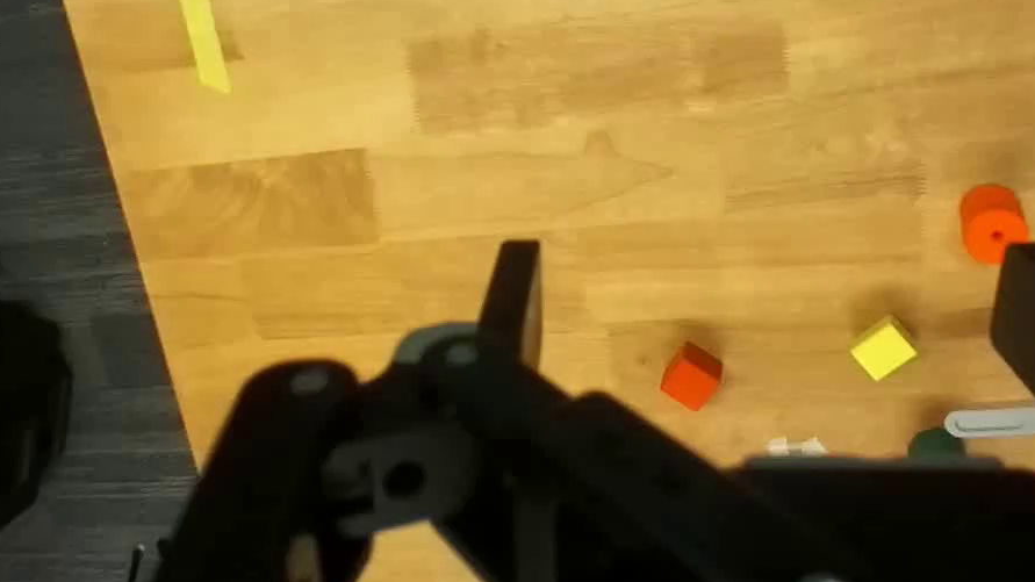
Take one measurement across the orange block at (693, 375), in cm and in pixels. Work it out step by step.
Real size ≈ 4.1 cm
Edges: (677, 401), (709, 353)
Size in the image = √((709 − 677)² + (401 − 353)²) = 58 px
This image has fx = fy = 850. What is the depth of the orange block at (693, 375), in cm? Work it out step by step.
Depth = focal length × real size / size in the image = 850 × 4.1 / 58 = 60.1 cm
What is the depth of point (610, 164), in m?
0.612
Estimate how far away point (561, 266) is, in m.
0.639
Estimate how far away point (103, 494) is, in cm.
180.2
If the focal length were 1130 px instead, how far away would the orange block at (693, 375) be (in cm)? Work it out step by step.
Depth = focal length × real size / size in the image = 1130 × 4.1 / 58 = 79.9 cm
